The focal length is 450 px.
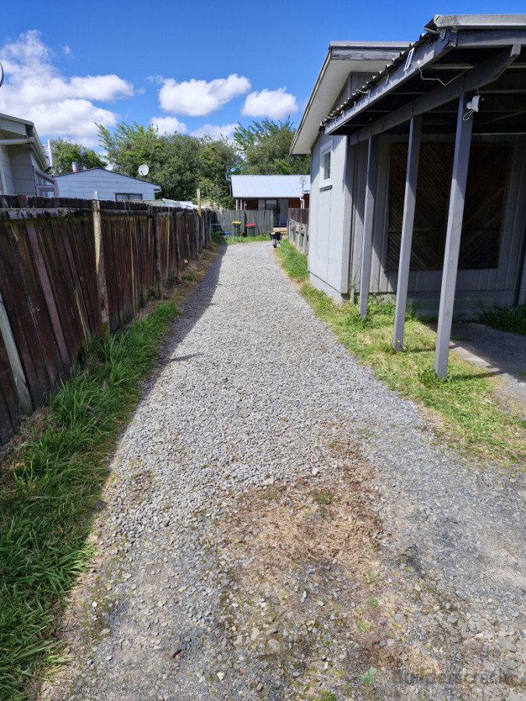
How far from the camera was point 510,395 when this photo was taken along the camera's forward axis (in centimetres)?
434

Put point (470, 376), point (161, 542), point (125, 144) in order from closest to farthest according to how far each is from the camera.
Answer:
1. point (161, 542)
2. point (470, 376)
3. point (125, 144)

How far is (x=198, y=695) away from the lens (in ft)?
5.86

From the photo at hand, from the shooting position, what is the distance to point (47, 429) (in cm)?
334

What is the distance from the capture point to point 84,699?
5.82 ft

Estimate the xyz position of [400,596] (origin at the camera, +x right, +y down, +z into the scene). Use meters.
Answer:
(0.68, 1.21, 2.21)

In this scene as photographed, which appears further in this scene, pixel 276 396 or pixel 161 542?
pixel 276 396

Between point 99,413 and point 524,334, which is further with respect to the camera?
point 524,334

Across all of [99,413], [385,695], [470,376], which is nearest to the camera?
[385,695]

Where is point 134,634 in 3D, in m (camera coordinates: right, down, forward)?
(-0.58, 1.29, 2.04)

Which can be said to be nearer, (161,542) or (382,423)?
(161,542)

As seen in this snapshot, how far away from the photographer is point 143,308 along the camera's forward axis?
7273mm

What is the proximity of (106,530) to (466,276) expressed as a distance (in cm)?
656

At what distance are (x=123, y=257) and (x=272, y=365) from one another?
2.57 metres

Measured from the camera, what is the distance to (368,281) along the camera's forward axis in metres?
6.68

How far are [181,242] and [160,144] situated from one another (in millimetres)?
39390

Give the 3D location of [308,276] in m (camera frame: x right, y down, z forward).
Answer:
(1.14, -1.86, 11.34)

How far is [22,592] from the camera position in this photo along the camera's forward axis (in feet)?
6.98

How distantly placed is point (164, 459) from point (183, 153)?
46447 mm

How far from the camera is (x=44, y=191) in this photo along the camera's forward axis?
15172 millimetres

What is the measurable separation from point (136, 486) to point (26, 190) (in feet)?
34.0

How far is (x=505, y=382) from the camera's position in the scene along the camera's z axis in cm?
465

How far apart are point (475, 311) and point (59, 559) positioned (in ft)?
22.2
